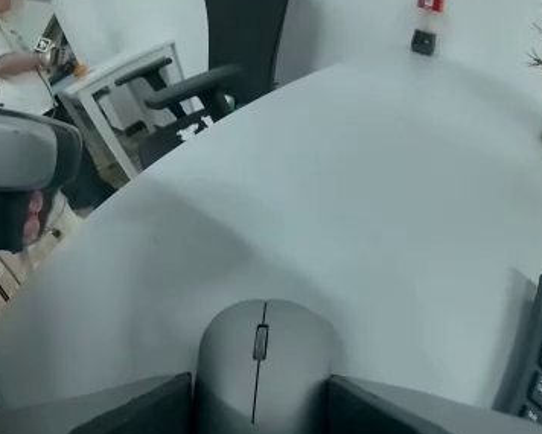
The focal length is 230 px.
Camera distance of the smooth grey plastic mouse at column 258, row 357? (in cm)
8.4 centimetres.
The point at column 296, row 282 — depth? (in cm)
12.9 centimetres.
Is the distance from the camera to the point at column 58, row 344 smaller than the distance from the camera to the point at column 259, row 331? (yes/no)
No.
